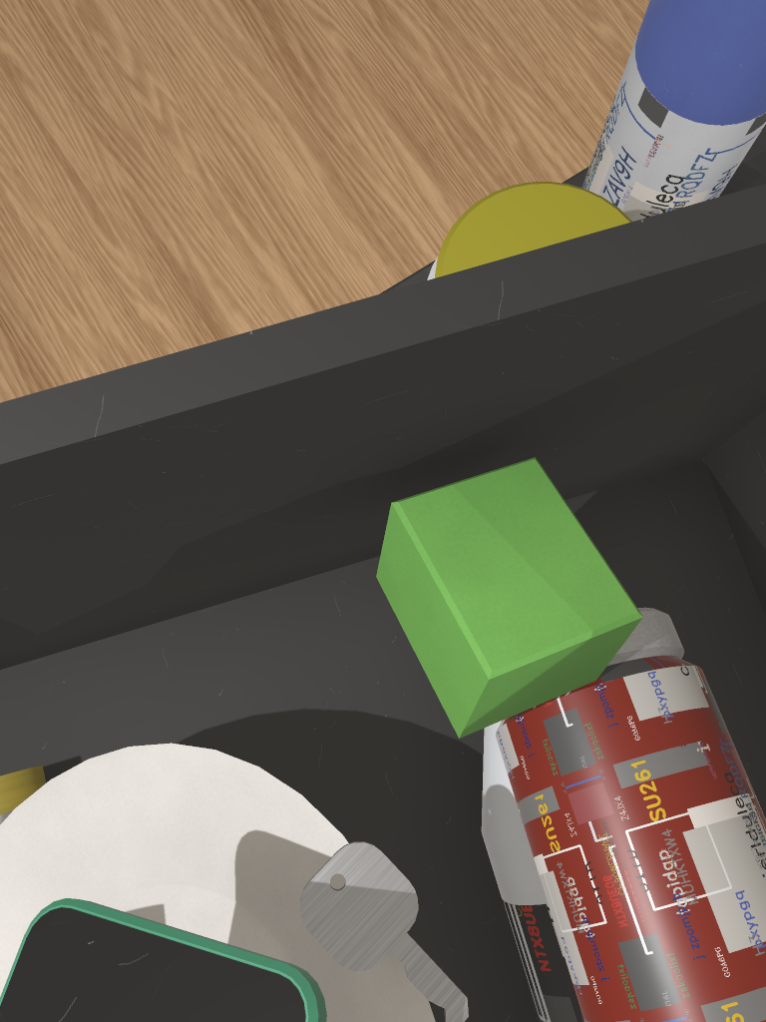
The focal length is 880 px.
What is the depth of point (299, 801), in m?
0.249
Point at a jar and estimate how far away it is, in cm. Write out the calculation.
Location: (645, 838)
Endpoints: (537, 866), (756, 797)
Size in pixels = √((756 − 537)² + (866 − 797)²) = 230 px
Actual size ≈ 6.2 cm
Depth = focal length × actual size / size in pixels = 880 × 6.2 / 230 = 23.7 cm
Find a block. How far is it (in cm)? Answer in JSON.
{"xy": [502, 594], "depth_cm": 21.1}
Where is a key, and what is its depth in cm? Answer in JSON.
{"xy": [374, 922], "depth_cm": 22.0}
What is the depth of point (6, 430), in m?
0.153
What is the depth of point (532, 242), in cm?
27.1
